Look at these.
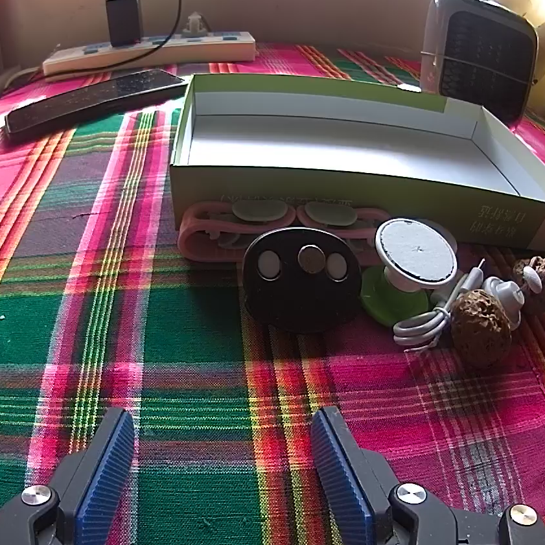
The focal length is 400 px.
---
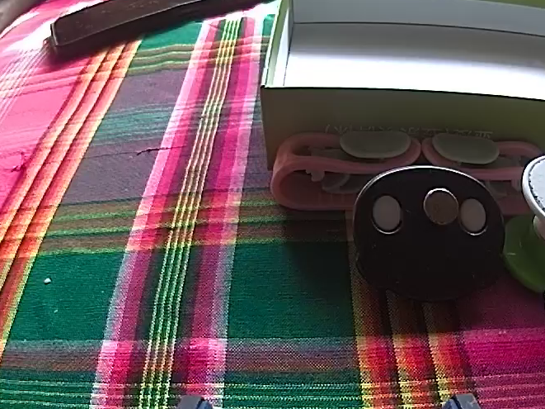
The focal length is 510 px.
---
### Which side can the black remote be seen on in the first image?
Left.

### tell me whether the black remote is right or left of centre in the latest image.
Left.

